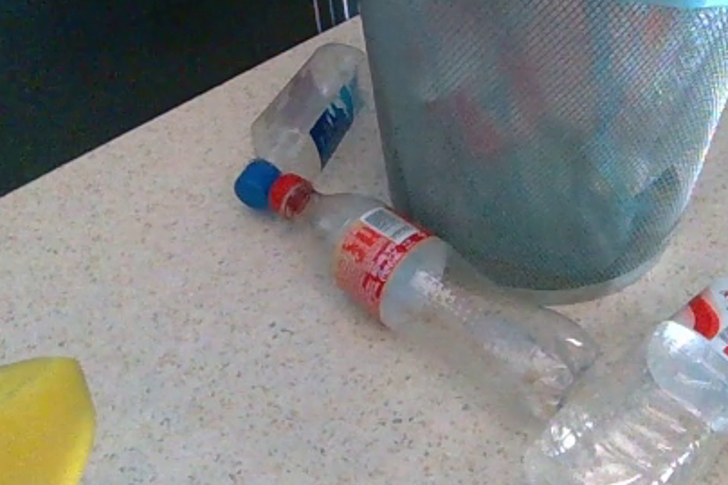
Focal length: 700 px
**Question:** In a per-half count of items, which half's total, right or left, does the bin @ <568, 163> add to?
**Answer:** right

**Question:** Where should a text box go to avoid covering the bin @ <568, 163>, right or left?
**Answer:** left

